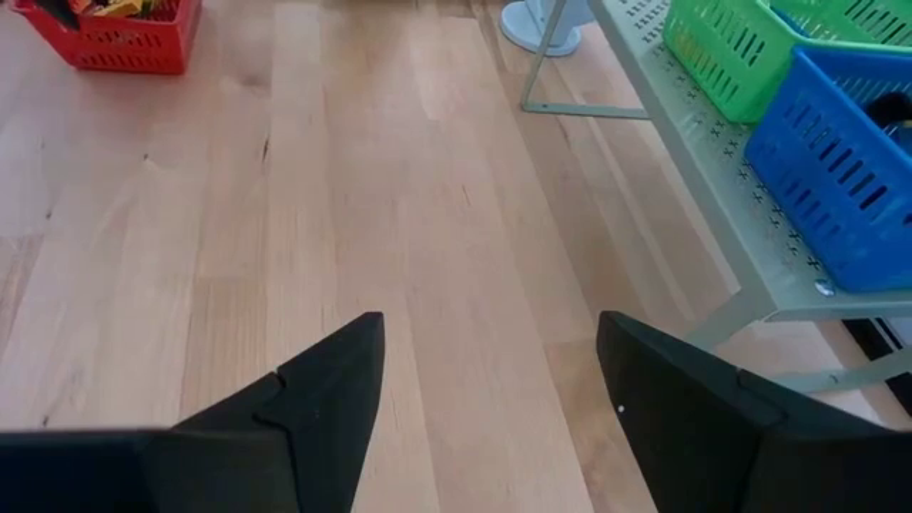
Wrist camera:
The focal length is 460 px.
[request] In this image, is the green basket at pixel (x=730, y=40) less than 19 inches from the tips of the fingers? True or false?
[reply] True
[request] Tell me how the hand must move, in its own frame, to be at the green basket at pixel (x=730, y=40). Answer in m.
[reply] Right: 0.143 meters; up: 0.077 meters; forward: 0.185 meters
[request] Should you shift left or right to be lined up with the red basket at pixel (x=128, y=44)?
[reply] Left
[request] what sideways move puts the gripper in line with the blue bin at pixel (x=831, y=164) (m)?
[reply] Right: 0.155 meters
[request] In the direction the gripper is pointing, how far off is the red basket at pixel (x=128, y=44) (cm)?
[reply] 32.1 centimeters
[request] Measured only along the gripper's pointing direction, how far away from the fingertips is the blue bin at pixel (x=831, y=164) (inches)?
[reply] 4.2 inches
